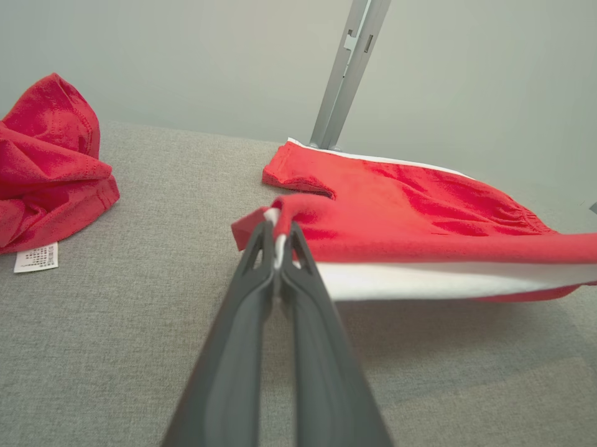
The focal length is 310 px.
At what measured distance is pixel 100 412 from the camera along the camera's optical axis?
0.491 feet

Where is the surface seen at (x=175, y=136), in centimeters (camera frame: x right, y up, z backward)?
(-16.3, 11.6, -38.6)

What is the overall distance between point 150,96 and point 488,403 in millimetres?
722

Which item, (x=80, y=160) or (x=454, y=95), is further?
(x=454, y=95)

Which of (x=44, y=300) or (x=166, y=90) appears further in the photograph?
(x=166, y=90)

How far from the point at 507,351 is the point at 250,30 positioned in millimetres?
642

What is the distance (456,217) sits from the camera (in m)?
0.350

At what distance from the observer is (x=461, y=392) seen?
0.219 metres

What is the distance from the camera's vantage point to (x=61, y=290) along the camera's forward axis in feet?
0.605

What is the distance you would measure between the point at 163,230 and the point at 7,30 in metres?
0.615

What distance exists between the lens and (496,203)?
1.207 feet

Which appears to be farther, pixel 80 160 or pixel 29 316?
pixel 80 160

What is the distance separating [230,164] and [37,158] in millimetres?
194

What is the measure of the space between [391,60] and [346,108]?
0.139m

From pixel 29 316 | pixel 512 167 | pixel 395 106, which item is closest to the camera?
pixel 29 316

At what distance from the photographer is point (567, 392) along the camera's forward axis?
24.6 centimetres

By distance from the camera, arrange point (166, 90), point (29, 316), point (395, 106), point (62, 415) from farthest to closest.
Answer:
1. point (395, 106)
2. point (166, 90)
3. point (29, 316)
4. point (62, 415)

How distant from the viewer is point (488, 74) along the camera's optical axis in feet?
2.466

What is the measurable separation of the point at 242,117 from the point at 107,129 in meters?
0.378

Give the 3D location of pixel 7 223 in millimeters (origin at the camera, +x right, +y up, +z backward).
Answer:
(-183, -1, -169)

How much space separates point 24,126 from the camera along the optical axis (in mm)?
204

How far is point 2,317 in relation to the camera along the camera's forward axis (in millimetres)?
163

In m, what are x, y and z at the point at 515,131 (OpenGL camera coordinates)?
(0.594, 0.255, -0.874)
